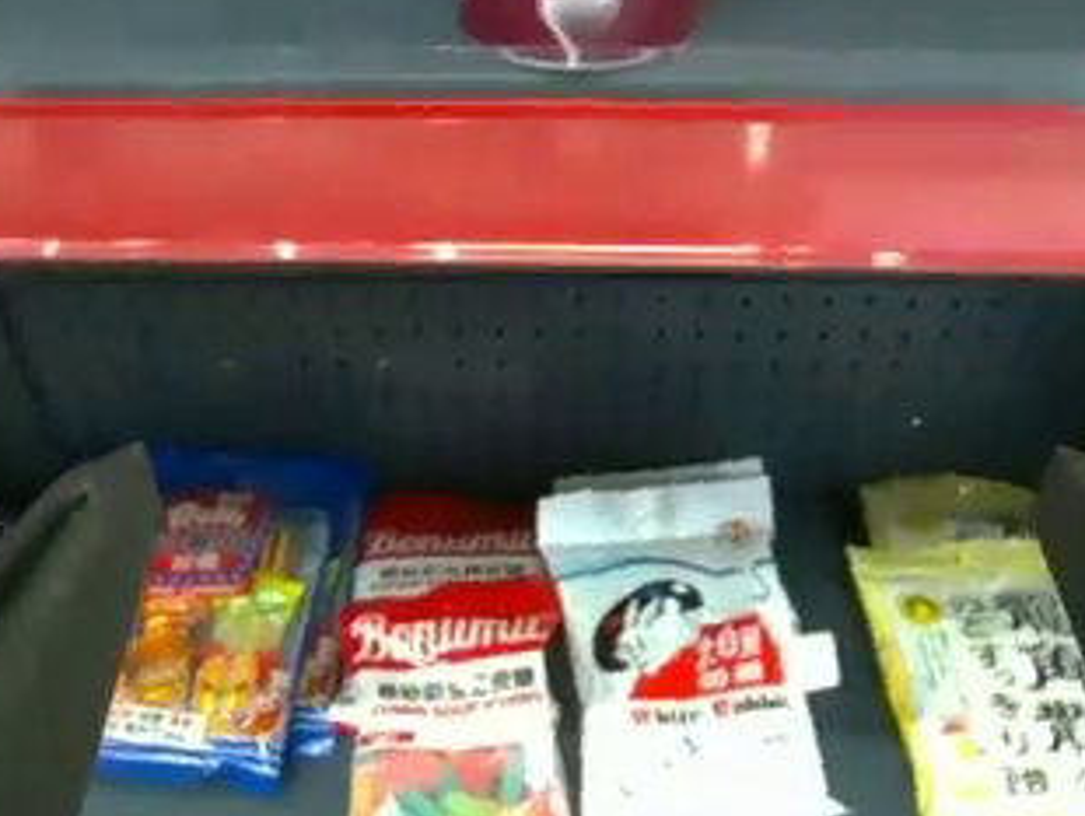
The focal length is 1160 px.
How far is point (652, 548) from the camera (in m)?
0.675
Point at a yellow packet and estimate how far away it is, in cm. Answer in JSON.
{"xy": [992, 698], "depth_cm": 63.1}
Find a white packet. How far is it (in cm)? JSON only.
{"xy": [705, 768], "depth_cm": 60.3}
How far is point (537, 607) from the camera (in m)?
0.652
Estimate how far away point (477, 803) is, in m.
0.598
